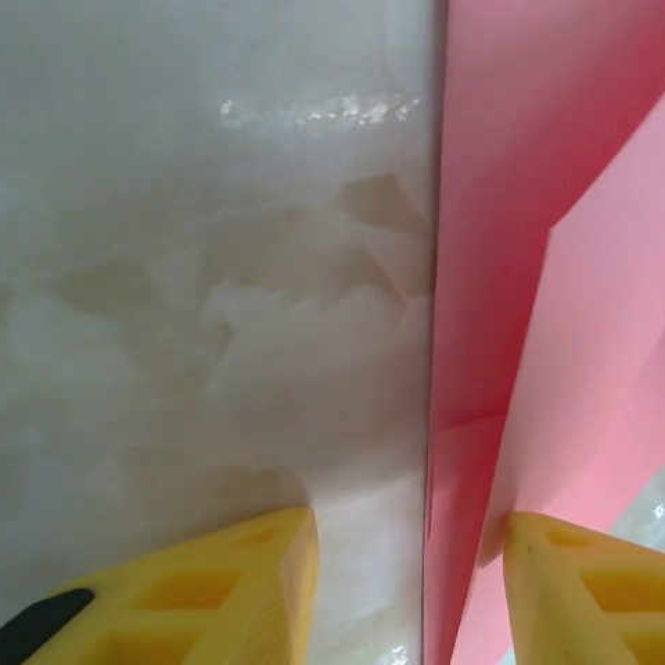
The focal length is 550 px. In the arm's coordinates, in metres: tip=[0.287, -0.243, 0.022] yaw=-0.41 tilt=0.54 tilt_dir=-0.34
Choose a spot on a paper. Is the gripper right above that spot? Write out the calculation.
Paper: at (583, 208)
Where the gripper would land: (387, 504)
Gap right in the picture ≈ 0.037 m
Gap up in the picture ≈ 0.052 m
Picture right, in the arm's axes = (cos(yaw), sin(yaw)) = (cos(-0.41), sin(-0.41)) = (0.917, -0.399)
Picture up, in the arm's axes = (-sin(yaw), cos(yaw)) = (0.399, 0.917)
Move = gap right × picture right + gap up × picture up = 0.037 × (0.917, -0.399) + 0.052 × (0.399, 0.917) = (0.055, 0.033) m
Target = tip + move = (0.287, -0.243) + (0.055, 0.033) = (0.342, -0.210) m
Length of the move = √(0.055² + 0.033²) = 0.064 m
Lined up (within 0.02 m)? 0.064 ≥ 0.02, so no
